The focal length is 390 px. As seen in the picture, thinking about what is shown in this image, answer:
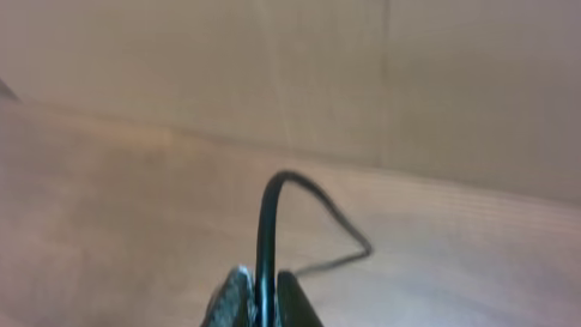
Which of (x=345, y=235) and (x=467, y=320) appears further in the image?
(x=345, y=235)

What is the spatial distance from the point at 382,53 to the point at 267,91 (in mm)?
180

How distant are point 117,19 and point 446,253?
0.546 m

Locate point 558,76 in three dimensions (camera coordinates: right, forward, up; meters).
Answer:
(0.261, 0.385, 0.086)

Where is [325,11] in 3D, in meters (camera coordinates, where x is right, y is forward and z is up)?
(0.037, 0.412, 0.163)

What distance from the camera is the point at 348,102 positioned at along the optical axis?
51.4 centimetres

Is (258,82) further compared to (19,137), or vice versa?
(19,137)

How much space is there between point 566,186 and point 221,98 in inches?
19.00

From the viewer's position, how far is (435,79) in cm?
43.7

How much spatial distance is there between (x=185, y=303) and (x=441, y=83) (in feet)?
1.398

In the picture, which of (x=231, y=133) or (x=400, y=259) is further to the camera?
(x=231, y=133)

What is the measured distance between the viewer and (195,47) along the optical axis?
52.4 centimetres

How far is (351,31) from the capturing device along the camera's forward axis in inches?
16.63

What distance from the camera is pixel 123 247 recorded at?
0.589 meters

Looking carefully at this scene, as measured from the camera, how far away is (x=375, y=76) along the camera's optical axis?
462mm

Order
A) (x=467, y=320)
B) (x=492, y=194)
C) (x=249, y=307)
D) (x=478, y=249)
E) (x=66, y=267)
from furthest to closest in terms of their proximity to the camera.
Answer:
(x=66, y=267), (x=492, y=194), (x=478, y=249), (x=467, y=320), (x=249, y=307)

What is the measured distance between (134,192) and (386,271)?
41.8 cm

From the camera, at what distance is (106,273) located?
56.9 centimetres

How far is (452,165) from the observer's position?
0.543 meters

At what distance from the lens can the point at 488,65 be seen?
400 mm

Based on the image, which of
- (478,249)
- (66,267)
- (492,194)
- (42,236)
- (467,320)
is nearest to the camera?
(467,320)

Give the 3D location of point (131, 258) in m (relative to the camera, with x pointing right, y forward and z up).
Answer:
(-0.239, 0.576, -0.142)

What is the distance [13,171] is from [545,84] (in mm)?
860
